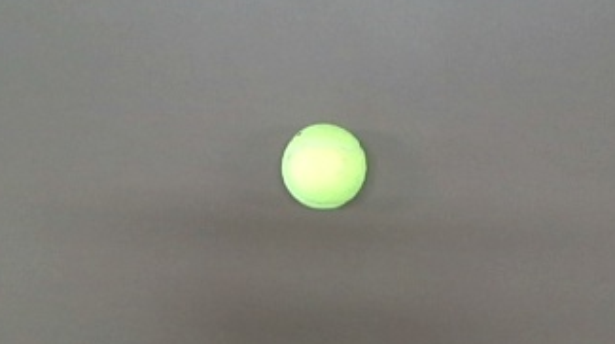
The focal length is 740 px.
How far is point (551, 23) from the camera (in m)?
0.563
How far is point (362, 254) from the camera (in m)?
0.617
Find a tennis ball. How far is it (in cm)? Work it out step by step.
Location: (322, 157)
Edge pixels: (324, 123), (324, 208)
Apparent size = 208 - 123 = 85 px
Physical size: about 6.6 cm
Depth = focal length * physical size / apparent size = 740 * 6.6 / 85 = 57.5 cm
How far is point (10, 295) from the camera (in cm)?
63.4
